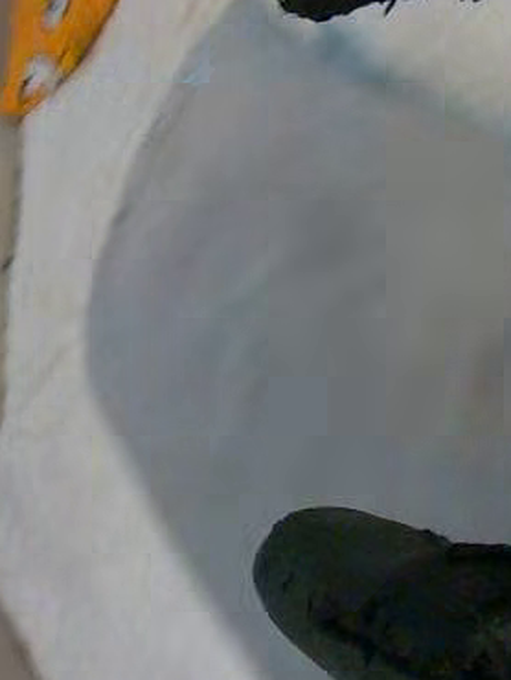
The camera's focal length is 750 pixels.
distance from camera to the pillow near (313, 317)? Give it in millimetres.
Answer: 246 mm
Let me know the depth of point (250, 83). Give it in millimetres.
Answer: 324 mm
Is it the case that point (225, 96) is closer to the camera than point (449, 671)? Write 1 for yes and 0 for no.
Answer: 0
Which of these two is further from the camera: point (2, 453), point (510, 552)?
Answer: Point (2, 453)
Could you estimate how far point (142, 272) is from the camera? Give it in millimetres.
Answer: 309 mm
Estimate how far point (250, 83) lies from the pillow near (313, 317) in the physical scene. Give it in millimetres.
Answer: 132 mm
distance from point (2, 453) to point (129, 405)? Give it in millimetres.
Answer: 754 mm
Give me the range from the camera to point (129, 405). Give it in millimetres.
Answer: 312 mm
